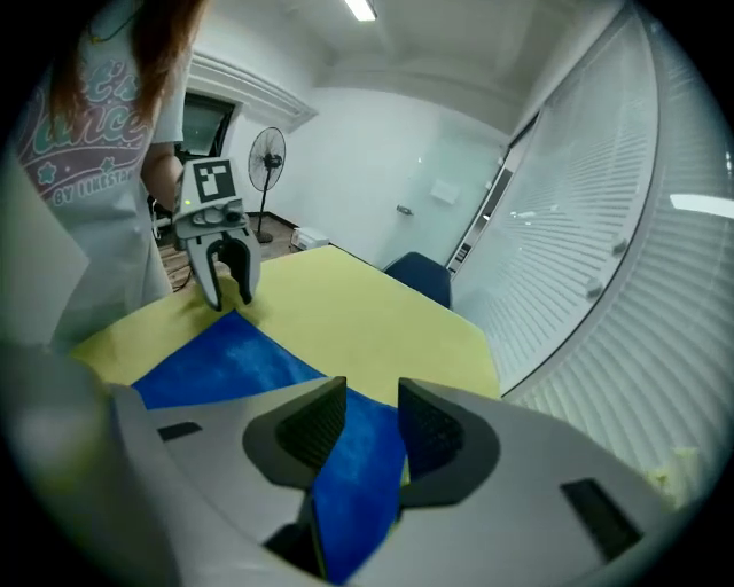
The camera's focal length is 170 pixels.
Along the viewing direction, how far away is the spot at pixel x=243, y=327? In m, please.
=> Roughly 0.2m.
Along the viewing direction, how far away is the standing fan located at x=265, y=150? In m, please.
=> Roughly 1.6m.
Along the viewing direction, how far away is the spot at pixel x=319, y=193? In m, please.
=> Roughly 2.3m.
